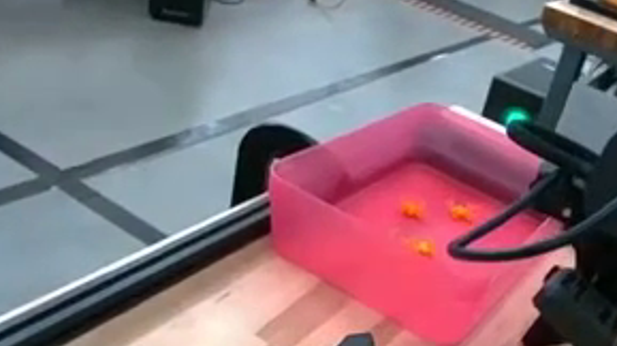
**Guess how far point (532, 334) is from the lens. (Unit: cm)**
47.8 centimeters from the camera.

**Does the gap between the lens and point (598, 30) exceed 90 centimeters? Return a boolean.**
true

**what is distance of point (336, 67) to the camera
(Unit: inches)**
Approximately 136.0 inches.

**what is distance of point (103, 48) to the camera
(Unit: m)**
Maybe 3.187 meters.

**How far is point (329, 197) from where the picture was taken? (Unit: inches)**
About 23.9 inches from the camera.

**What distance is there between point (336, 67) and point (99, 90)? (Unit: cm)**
I get 113.3 centimeters.

